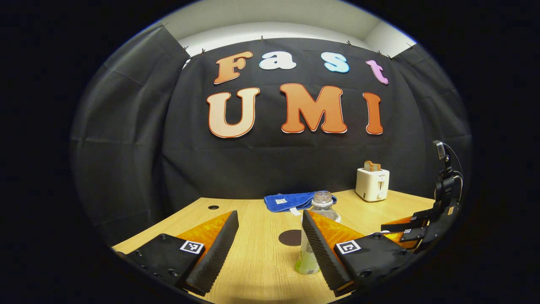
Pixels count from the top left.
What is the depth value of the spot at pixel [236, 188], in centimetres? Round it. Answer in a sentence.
In camera coordinates, the spot at pixel [236, 188] has a depth of 68 centimetres.

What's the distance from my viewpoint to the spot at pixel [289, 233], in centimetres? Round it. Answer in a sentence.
The camera is separated from the spot at pixel [289, 233] by 34 centimetres.

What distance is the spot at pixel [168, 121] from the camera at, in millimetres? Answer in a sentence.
The spot at pixel [168, 121] has a depth from the camera of 665 millimetres.

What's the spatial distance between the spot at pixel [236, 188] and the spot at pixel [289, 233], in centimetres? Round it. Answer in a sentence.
The Euclidean distance from the spot at pixel [236, 188] to the spot at pixel [289, 233] measures 42 centimetres.

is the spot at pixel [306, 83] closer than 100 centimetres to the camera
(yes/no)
Yes.

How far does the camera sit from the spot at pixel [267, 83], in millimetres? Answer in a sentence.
The estimated depth of the spot at pixel [267, 83] from the camera is 659 millimetres.

